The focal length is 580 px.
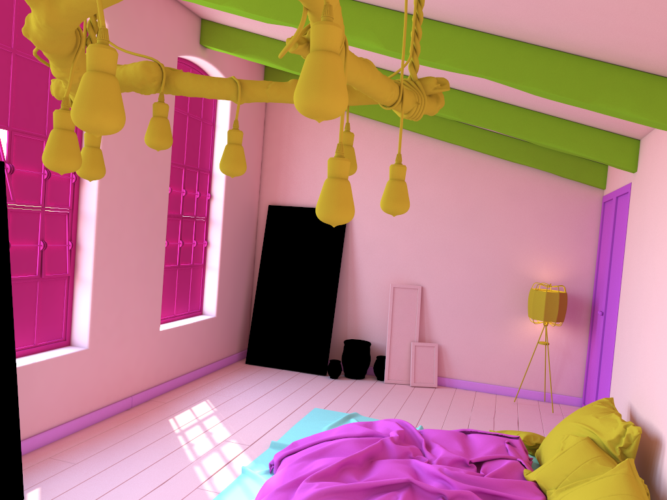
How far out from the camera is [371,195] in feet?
25.5

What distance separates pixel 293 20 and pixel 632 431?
3592 millimetres

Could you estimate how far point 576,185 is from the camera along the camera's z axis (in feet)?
23.0

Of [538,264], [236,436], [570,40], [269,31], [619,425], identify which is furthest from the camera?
[538,264]

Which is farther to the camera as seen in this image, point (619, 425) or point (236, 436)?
point (236, 436)

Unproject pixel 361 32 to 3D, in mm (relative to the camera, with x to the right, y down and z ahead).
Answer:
(196, -1546, 3987)

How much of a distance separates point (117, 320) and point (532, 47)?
13.8 ft

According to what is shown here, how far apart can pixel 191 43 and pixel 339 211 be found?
18.0 feet

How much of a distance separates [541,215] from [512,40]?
3.84 m

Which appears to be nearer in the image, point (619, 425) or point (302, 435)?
point (619, 425)

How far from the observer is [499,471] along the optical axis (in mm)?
3866

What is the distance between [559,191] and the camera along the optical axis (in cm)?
708

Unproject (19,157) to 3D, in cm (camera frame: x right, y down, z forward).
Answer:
(-243, -76, 447)

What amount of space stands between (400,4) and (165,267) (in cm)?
401

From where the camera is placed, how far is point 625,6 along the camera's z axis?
2.74 m

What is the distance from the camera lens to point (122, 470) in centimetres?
433

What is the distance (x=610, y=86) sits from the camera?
3541mm

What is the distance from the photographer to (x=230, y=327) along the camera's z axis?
773 centimetres

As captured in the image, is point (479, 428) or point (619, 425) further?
point (479, 428)

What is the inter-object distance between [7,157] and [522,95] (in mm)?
4190

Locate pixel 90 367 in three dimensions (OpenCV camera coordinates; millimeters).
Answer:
(-2163, 989, 5149)

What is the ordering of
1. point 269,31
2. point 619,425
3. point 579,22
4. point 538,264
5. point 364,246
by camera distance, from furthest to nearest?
point 364,246 > point 538,264 > point 269,31 > point 619,425 > point 579,22

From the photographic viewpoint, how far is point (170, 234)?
656 cm
